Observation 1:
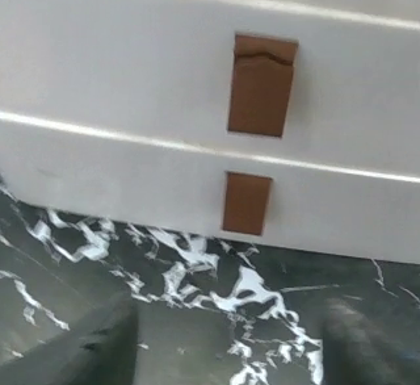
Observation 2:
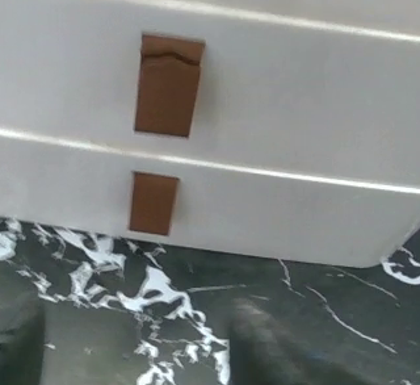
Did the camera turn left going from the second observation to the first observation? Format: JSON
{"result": "yes"}
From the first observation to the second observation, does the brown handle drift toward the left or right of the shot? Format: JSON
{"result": "left"}
